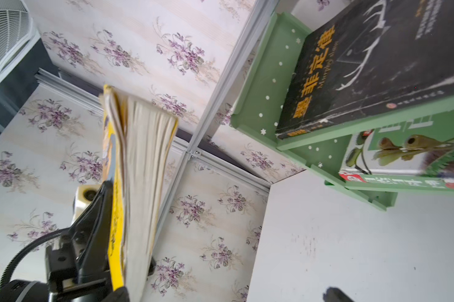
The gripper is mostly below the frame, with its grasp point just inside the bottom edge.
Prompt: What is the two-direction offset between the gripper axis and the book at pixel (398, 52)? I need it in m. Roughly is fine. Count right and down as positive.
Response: [+0.13, -0.10]

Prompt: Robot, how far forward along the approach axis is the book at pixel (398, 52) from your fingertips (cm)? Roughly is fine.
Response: 12

